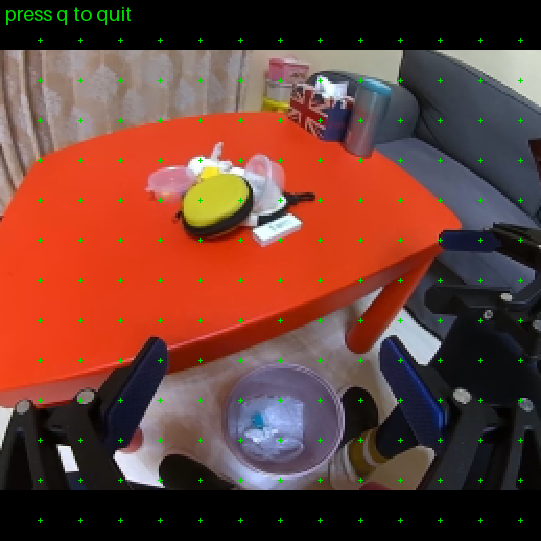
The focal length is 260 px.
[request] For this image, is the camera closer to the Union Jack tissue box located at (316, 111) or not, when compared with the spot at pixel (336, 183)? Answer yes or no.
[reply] no
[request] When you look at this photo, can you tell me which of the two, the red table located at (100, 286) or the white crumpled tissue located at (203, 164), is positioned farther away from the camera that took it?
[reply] the white crumpled tissue
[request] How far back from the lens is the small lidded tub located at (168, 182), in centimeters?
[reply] 29.5 centimeters
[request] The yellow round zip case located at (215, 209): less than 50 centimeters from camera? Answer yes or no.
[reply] yes
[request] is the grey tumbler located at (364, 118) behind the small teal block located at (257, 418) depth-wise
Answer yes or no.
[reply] no
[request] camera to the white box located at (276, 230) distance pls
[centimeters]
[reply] 27.1 centimeters
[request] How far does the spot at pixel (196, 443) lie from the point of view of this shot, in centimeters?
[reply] 49.2 centimeters
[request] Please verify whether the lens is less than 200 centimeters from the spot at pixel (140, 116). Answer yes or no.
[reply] yes
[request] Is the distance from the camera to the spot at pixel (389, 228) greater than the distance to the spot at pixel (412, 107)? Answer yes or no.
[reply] no
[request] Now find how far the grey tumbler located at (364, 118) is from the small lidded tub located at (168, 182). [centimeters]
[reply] 37.3 centimeters
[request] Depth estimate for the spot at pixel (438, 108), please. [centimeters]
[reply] 73.6 centimeters
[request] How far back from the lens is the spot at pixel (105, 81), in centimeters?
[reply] 70.6 centimeters
